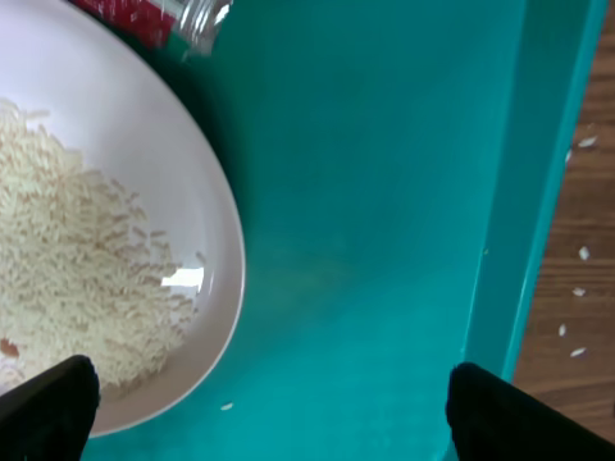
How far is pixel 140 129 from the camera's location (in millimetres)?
135

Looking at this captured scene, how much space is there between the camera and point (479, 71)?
0.479 feet

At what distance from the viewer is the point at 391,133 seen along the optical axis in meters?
0.153

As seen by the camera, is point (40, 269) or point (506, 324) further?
point (506, 324)

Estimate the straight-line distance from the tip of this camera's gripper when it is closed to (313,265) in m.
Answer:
0.083

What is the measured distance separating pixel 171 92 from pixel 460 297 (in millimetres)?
147

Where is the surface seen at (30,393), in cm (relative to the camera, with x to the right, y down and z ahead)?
(-4.8, 2.9, 6.8)

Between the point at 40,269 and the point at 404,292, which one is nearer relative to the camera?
the point at 40,269

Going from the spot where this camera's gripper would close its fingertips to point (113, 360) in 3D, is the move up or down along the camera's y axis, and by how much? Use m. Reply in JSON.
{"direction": "down", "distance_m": 0.023}

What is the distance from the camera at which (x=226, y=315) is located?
0.161 metres

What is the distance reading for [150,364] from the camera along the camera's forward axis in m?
0.179

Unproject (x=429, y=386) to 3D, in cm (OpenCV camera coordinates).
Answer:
(6.1, 7.9, 21.4)

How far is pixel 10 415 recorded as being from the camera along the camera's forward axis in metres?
0.062

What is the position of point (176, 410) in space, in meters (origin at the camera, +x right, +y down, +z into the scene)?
(-0.067, 0.091, 0.205)

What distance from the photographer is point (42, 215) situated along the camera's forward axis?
0.140 metres

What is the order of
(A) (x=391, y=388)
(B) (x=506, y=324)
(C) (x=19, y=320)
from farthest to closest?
(A) (x=391, y=388) > (B) (x=506, y=324) > (C) (x=19, y=320)

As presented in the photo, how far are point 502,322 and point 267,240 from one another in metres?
0.108

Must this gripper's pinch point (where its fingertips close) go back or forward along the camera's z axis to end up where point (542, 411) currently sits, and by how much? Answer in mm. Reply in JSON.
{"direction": "back", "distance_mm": 22}

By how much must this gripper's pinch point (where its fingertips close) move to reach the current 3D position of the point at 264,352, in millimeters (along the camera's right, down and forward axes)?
(-11, 23, 99)

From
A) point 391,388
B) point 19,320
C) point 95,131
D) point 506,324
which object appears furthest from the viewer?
point 391,388

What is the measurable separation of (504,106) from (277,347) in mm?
135

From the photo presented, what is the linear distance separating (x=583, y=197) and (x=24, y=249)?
0.712ft

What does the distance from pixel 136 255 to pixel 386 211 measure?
0.099 meters

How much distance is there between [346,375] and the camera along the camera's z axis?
0.206m

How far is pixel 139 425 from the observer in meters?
0.208

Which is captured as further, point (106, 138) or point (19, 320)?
point (19, 320)

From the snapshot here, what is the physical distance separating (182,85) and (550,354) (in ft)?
0.691
